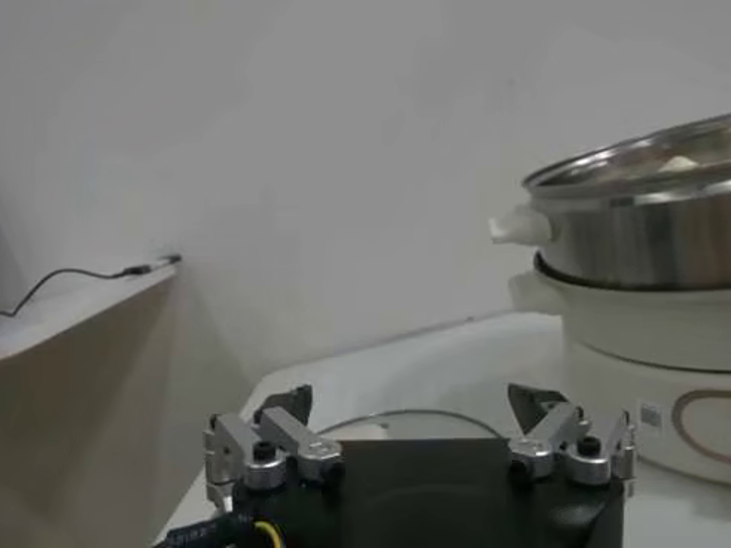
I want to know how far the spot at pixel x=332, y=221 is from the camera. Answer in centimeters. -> 74 cm
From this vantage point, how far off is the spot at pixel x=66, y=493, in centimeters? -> 92 cm
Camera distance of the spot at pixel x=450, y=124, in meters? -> 0.69 m
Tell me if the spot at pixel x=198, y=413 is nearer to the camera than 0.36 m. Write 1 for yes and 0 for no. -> 0
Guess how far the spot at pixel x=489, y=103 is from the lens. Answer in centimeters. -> 67 cm
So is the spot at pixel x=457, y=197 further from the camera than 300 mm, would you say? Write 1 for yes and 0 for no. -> 1
